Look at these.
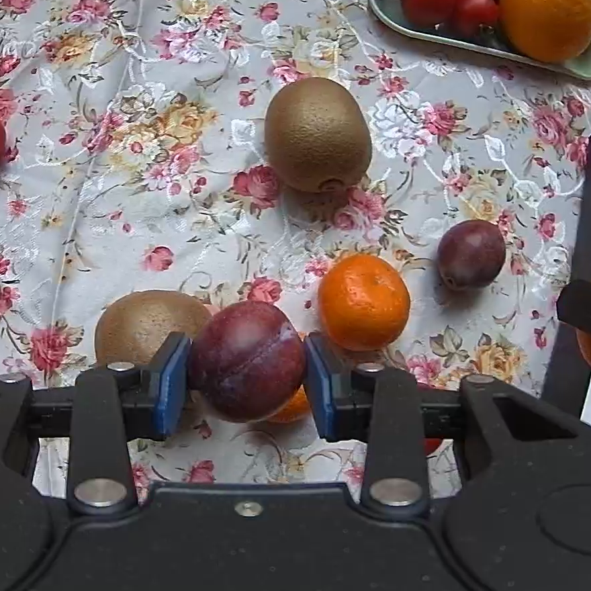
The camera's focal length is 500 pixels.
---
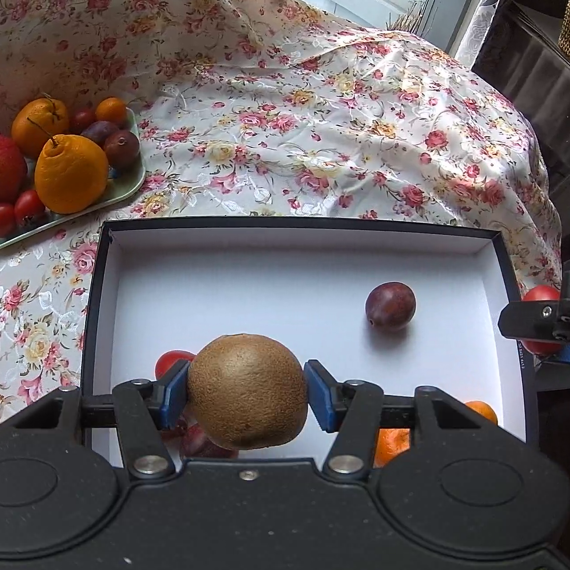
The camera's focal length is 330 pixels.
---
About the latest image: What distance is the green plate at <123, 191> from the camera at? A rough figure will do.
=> Somewhere near 270 mm.
